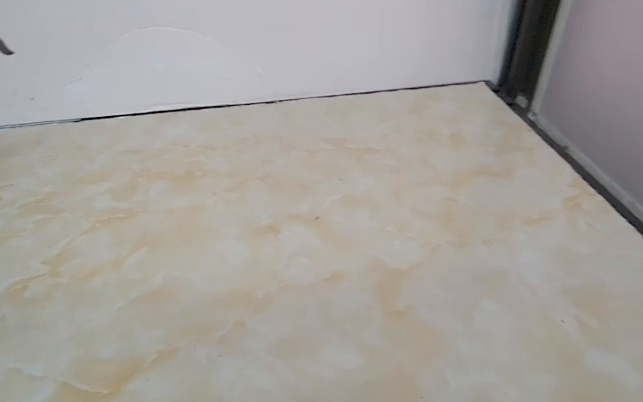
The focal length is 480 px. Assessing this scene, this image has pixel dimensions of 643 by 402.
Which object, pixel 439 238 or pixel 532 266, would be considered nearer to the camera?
pixel 532 266

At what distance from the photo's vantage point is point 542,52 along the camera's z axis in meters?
0.492

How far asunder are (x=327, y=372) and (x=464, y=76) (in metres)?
0.380

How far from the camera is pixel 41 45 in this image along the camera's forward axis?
434 millimetres

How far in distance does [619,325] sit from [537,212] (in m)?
0.093

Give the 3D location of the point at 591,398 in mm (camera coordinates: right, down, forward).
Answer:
(124, 85, 218)

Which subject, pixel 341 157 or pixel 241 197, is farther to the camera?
pixel 341 157

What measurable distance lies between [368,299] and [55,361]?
164mm

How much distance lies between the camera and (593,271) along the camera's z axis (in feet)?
0.921

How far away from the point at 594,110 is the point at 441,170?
17.2 centimetres

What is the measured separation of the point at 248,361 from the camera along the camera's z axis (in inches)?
9.18

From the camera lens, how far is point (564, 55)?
1.537 ft

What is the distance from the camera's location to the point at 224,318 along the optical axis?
255mm

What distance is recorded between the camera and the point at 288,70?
1.579 ft

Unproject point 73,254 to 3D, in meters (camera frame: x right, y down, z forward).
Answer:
(-0.154, 0.031, 0.293)

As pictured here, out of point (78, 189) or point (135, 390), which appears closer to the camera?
point (135, 390)

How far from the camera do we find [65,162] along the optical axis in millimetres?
374

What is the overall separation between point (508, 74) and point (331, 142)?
23.8cm

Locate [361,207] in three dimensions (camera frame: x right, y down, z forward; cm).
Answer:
(2.7, 0.5, 33.0)

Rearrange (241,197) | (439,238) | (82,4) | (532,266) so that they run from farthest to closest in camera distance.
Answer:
(82,4)
(241,197)
(439,238)
(532,266)

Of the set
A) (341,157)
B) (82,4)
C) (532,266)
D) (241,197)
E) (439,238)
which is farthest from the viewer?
(82,4)

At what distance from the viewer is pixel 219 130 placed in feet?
1.354

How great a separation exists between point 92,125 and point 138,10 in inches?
4.14
